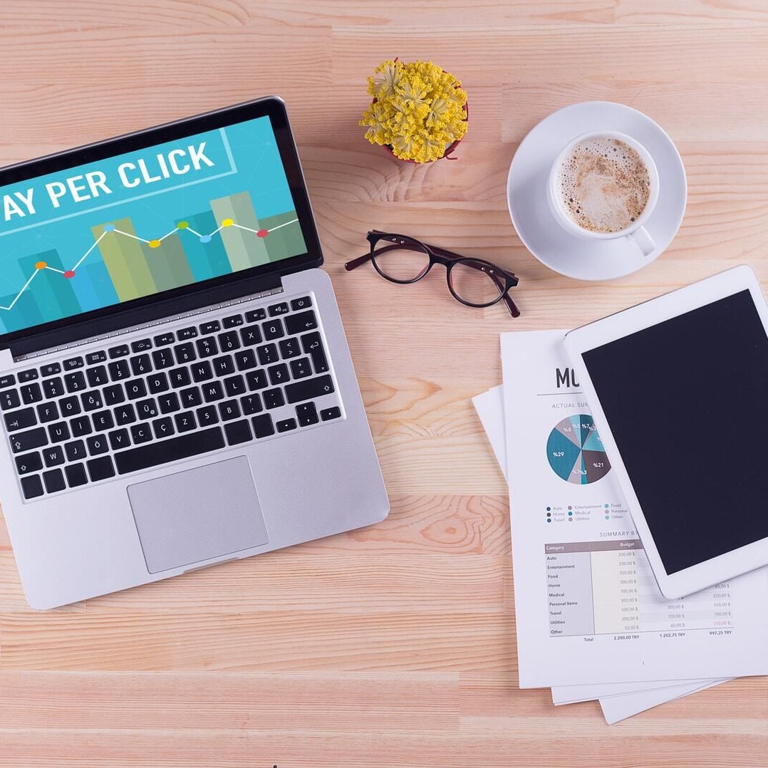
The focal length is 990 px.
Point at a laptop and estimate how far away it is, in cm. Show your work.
Location: (149, 353)
Endpoints: (65, 152), (241, 557)
Span in pixels = √((241 - 65)² + (557 - 152)²) = 442 px
Physical span ≈ 36.4 cm
Distance from the camera = focal length · physical span / span in pixels = 990 · 36.4 / 442 = 81.5 cm
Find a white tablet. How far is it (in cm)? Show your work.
Location: (708, 432)
Endpoints: (657, 298), (759, 566)
Span in pixels = √((759 - 657)² + (566 - 298)²) = 287 px
Physical span ≈ 23.8 cm
Distance from the camera = focal length · physical span / span in pixels = 990 · 23.8 / 287 = 82.1 cm
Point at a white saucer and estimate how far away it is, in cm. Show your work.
Location: (536, 192)
Endpoints: (531, 252), (660, 125)
Span in pixels = √((660 - 531)² + (252 - 125)²) = 181 px
Physical span ≈ 14.9 cm
Distance from the camera = focal length · physical span / span in pixels = 990 · 14.9 / 181 = 81.5 cm
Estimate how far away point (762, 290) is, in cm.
85.3
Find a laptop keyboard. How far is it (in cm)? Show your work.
Location: (167, 397)
Endpoints: (8, 438), (325, 355)
Span in pixels = √((325 - 8)² + (438 - 355)²) = 328 px
Physical span ≈ 27.2 cm
Distance from the camera = focal length · physical span / span in pixels = 990 · 27.2 / 328 = 82.1 cm
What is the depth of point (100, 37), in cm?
85.1
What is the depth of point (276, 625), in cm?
86.3
